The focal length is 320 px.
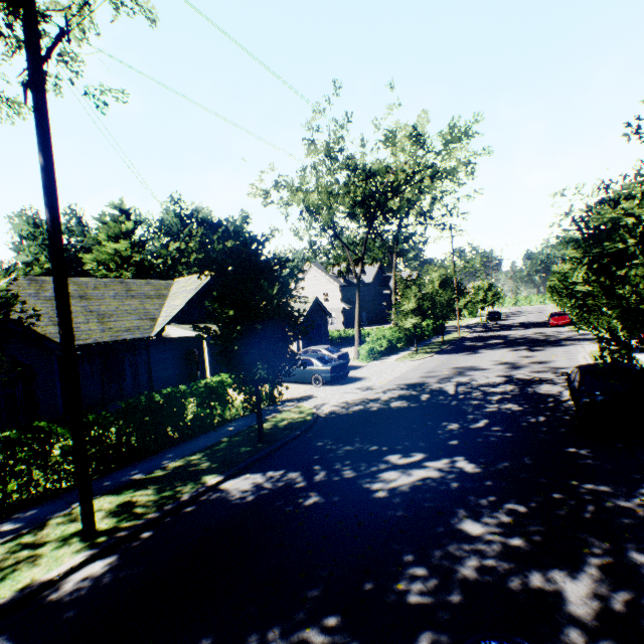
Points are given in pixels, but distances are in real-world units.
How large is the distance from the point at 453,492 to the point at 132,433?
8.90m

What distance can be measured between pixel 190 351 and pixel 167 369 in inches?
71.0

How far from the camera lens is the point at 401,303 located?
2361 centimetres

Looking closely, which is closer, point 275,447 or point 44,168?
point 44,168

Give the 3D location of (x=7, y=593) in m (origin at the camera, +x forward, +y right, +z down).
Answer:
(4.98, -4.87, 4.20)

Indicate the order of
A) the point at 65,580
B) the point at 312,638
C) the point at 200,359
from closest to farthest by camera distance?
the point at 312,638, the point at 65,580, the point at 200,359

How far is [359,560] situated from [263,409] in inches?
362

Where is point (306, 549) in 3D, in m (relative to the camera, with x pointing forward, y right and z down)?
(5.45, -0.26, 3.86)

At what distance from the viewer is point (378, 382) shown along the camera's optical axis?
1681cm

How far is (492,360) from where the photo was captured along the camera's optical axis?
20078 millimetres

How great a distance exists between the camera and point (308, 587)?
15.4 feet

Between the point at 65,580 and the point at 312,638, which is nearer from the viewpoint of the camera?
the point at 312,638

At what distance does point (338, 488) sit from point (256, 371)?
12.8 feet

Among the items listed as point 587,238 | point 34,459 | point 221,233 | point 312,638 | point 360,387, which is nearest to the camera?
point 312,638

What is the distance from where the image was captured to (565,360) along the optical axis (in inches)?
721

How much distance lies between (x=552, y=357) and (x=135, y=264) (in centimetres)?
5620

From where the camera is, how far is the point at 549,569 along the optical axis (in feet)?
15.2

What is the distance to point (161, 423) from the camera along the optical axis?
1005cm

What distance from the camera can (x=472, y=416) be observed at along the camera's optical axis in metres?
10.9

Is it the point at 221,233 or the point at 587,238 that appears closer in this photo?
the point at 587,238

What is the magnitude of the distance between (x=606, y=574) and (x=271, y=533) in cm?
511

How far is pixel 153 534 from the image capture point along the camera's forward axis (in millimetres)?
6250

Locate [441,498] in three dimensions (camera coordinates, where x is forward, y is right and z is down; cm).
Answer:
(652, 241, 357)
